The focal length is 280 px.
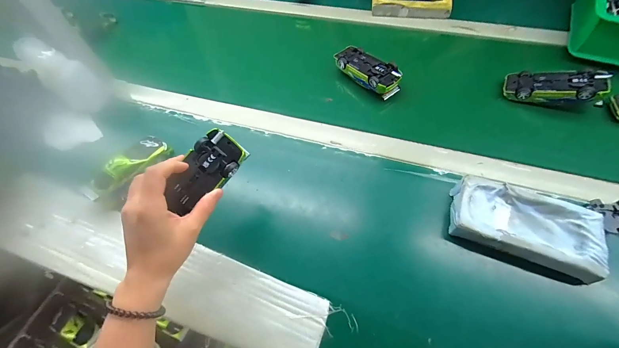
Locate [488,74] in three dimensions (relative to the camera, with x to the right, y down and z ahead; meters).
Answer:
(0.328, -0.182, 0.510)

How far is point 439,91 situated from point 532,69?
0.529 feet

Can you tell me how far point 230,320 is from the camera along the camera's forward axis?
1.109ft

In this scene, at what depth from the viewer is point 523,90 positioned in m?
0.459

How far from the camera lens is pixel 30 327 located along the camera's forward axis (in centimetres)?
51.8

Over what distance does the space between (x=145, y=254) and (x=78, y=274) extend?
0.196 metres

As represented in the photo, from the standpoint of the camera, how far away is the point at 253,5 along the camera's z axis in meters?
0.696

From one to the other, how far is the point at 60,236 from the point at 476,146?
2.326ft

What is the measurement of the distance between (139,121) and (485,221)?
0.722m

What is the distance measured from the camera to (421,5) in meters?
0.590

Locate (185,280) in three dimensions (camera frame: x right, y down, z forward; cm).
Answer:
(-16.0, 13.8, 35.9)

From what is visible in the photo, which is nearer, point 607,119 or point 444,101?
point 607,119

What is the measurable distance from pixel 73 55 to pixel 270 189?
0.439m

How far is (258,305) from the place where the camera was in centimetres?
34.1

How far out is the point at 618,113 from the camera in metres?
0.431

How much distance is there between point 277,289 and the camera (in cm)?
34.6

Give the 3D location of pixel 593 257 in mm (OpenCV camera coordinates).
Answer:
(315, 92, 310)

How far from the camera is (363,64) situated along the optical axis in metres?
0.499

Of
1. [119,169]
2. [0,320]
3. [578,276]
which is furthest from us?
[0,320]

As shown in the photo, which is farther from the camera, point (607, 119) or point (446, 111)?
point (446, 111)

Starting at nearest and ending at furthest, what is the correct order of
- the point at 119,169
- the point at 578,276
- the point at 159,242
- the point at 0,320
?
the point at 159,242, the point at 578,276, the point at 119,169, the point at 0,320

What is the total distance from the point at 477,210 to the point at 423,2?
47.1cm

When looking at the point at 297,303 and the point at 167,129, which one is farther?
the point at 167,129
